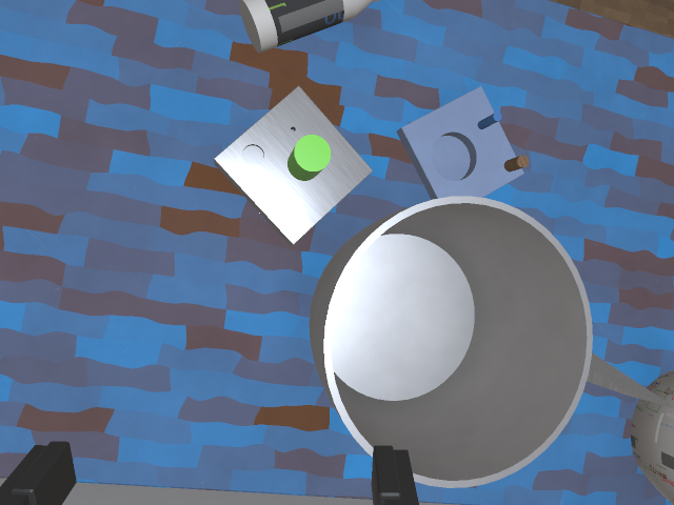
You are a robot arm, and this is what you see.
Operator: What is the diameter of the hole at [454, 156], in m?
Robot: 0.04 m
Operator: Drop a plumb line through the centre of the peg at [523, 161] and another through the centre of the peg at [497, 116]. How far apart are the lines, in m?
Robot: 0.05 m
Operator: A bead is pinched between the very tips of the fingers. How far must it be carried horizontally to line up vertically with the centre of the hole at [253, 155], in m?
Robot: 0.15 m
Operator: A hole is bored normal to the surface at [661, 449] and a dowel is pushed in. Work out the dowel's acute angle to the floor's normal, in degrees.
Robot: 83°
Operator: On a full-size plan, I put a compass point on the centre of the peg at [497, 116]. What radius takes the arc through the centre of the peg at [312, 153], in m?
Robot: 0.17 m
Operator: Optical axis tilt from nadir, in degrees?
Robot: 12°
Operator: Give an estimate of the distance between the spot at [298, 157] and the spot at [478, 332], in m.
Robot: 0.23 m
